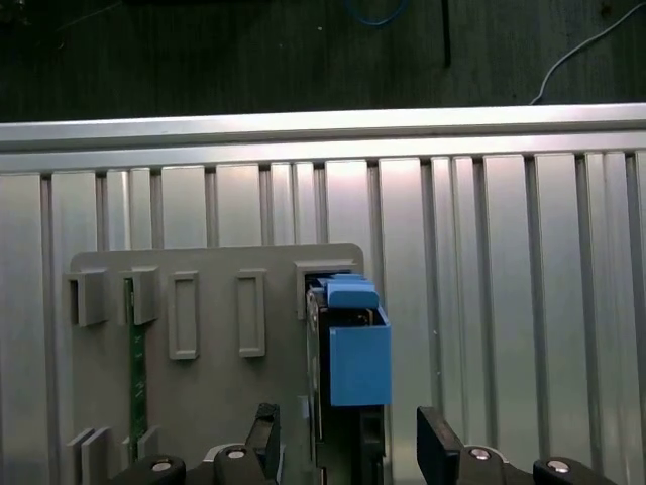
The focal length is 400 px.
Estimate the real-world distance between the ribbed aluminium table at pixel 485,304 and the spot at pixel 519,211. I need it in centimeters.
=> 7.4
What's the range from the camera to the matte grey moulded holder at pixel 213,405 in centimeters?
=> 27.8
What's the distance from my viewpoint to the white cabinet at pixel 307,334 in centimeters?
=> can't see any white cabinet
